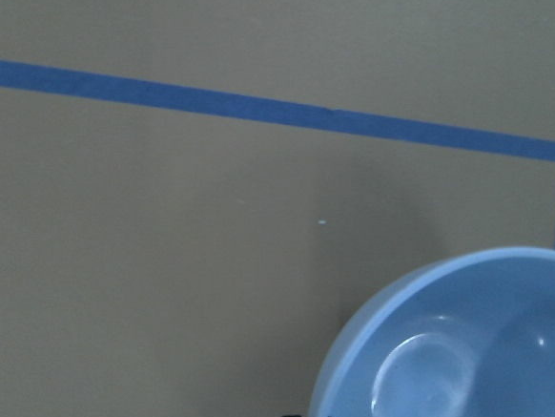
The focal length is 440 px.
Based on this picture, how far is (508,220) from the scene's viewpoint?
0.800 feet

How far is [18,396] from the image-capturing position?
0.610 ft

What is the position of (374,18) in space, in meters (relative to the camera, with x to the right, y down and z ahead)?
(0.047, -0.093, 0.216)

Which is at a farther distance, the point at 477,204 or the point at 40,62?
the point at 477,204

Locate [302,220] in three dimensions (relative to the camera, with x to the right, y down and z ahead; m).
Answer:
(0.012, 0.006, 0.213)

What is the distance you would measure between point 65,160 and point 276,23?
0.365 ft

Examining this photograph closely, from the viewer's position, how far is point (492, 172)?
0.239 metres

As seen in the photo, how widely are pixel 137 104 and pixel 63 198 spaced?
0.050m

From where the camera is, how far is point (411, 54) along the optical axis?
0.730 ft

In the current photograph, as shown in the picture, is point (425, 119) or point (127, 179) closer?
point (127, 179)

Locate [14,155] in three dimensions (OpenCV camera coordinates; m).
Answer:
(-0.107, -0.022, 0.179)

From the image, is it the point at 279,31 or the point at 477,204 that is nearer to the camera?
the point at 279,31

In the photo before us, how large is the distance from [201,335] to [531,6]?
244 mm

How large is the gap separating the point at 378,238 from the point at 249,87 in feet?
0.319

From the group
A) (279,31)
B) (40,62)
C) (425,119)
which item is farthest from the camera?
(425,119)

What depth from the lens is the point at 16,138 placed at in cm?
17.9

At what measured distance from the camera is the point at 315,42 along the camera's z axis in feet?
0.685

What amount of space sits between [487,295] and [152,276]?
0.144m

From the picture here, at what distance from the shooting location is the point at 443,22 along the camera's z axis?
0.226m

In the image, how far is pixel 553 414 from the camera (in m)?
0.188

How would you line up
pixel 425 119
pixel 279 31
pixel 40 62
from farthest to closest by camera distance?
pixel 425 119 → pixel 279 31 → pixel 40 62

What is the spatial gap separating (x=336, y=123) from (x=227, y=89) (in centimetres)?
5.5

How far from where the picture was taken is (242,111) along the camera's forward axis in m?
0.202
